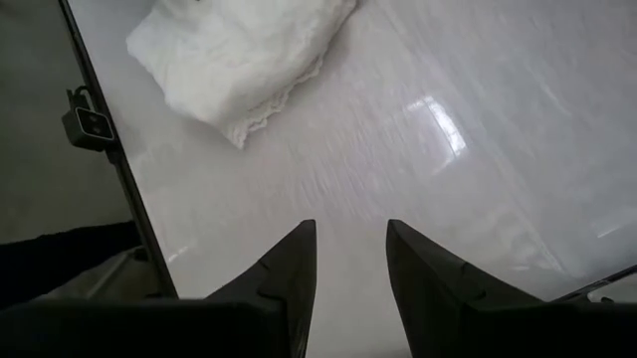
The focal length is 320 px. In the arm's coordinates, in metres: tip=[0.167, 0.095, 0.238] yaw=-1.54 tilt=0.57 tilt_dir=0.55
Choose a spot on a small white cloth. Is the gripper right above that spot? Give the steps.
Small white cloth: at (226, 51)
Going straight down, the gripper lands at: (403, 226)
Gap right in the image ≈ -0.214 m
Gap up in the image ≈ 0.224 m
Image right, in the arm's axes = (cos(yaw), sin(yaw)) = (cos(-1.54), sin(-1.54)) = (0.031, -1.000)
Image up, in the arm's axes = (-sin(yaw), cos(yaw)) = (1.000, 0.031)
Move = gap right × image right + gap up × image up = -0.214 × (0.031, -1.000) + 0.224 × (1.000, 0.031) = (0.217, 0.221) m
Target = tip + move = (0.167, 0.095) + (0.217, 0.221) = (0.384, 0.316) m
Length of the move = √(0.217² + 0.221²) = 0.310 m
Lined up (within 0.02 m)? 0.310 ≥ 0.02, so no
